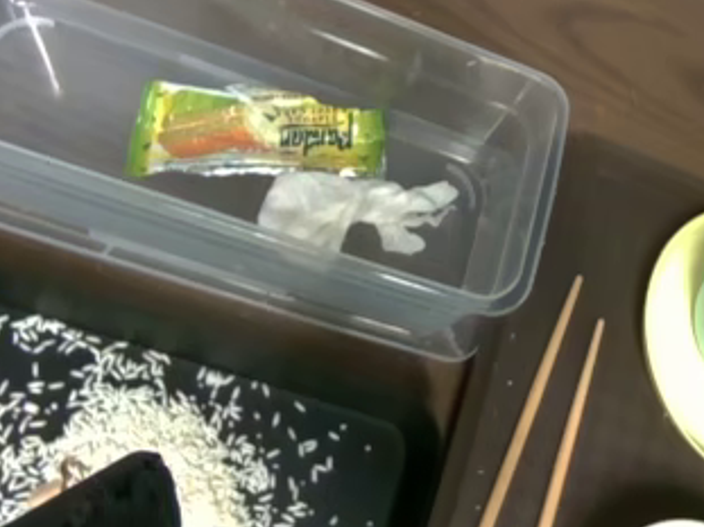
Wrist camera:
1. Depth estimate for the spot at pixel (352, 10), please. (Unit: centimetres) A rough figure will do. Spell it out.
thirty-seven centimetres
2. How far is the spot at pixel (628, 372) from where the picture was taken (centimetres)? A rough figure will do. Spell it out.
forty-two centimetres
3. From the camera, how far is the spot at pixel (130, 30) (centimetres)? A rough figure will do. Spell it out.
forty-four centimetres
